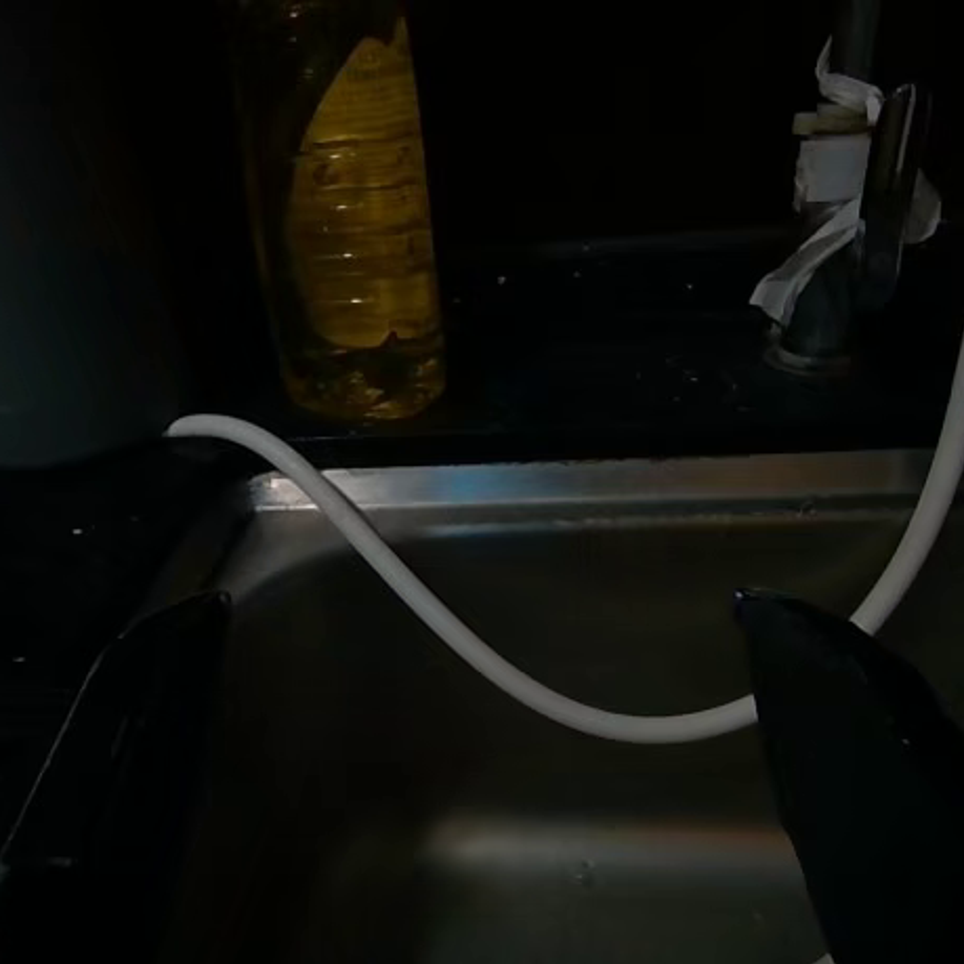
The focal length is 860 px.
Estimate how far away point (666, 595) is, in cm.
37.7
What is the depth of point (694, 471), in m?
0.367
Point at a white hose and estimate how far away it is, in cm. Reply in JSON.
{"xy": [578, 717], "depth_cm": 36.2}
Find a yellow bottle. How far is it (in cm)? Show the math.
Pixel: (353, 208)
Endpoints: (252, 218), (427, 198)
Span in pixels = sqrt((427 - 252)^2 + (218 - 198)^2) = 176 px
Physical span: about 8.1 cm
Distance from the camera = focal length * physical span / span in pixels = 860 * 8.1 / 176 = 39.6 cm
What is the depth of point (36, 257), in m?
0.355
